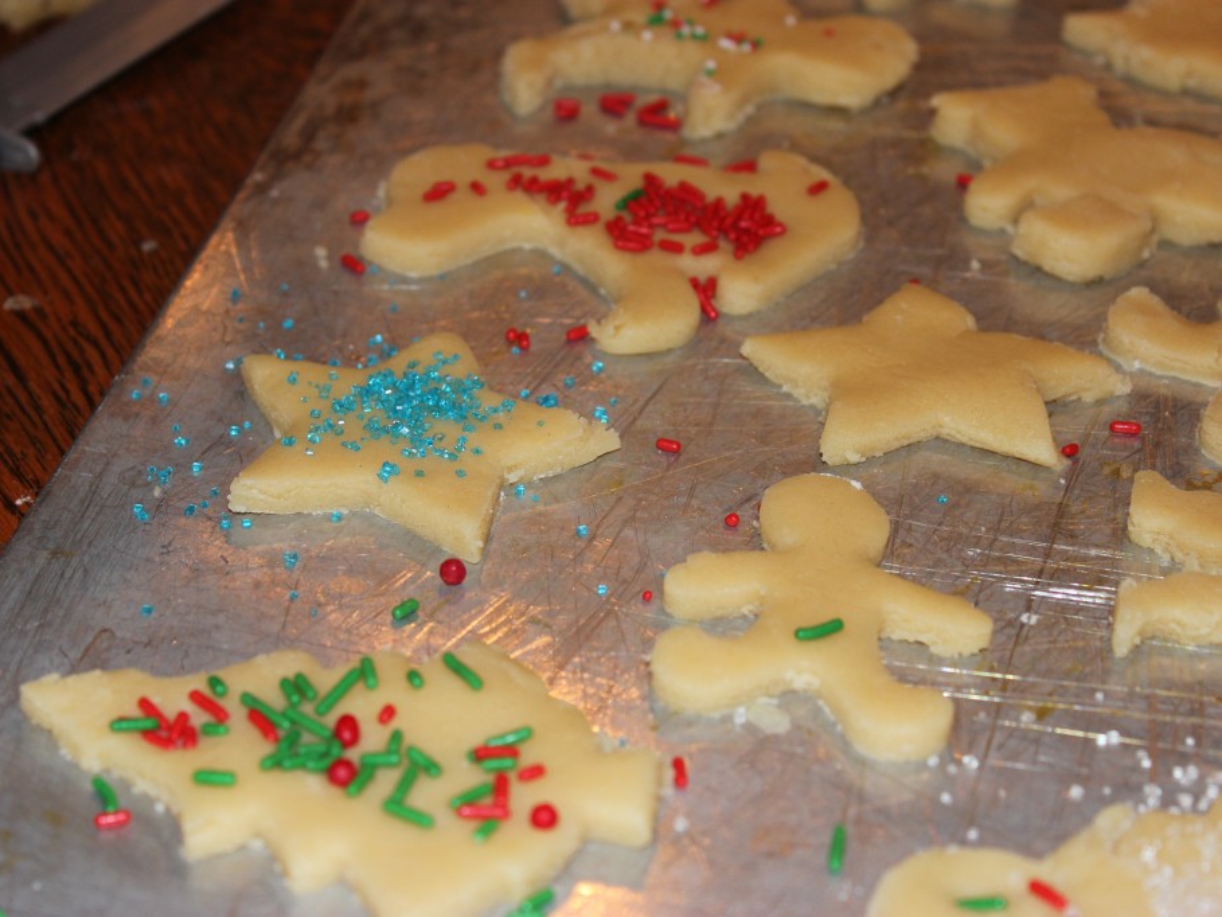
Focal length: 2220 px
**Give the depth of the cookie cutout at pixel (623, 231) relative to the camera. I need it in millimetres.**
450 mm

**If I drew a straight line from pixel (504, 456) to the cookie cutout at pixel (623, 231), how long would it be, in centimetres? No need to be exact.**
7 cm

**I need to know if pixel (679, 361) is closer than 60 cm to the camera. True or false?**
true

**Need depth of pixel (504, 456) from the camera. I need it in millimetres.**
403 mm

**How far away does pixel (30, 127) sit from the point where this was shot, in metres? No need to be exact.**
0.50 m

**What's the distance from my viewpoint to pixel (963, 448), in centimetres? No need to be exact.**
41 cm

